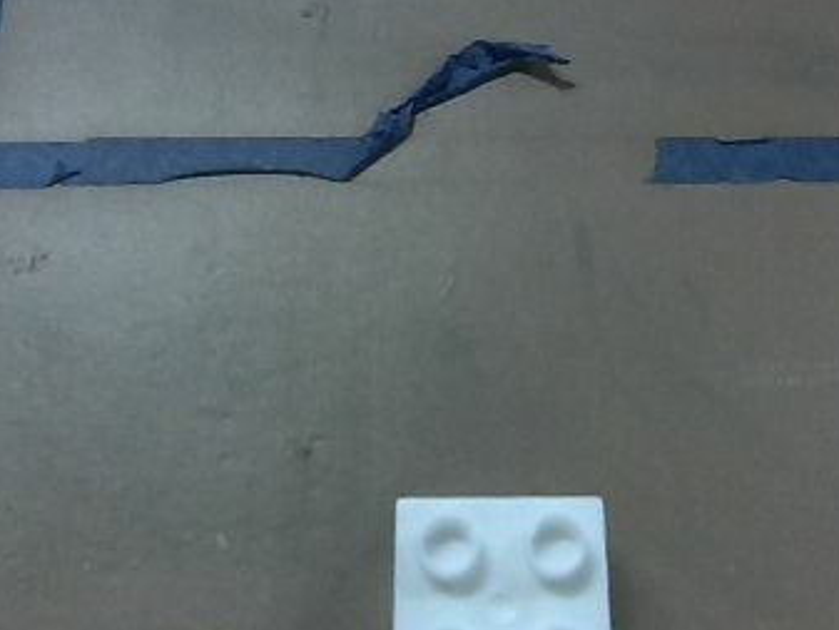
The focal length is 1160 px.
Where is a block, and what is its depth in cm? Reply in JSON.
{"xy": [501, 576], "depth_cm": 17.2}
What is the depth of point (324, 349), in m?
0.208
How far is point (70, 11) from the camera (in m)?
0.237
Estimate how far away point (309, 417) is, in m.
0.203
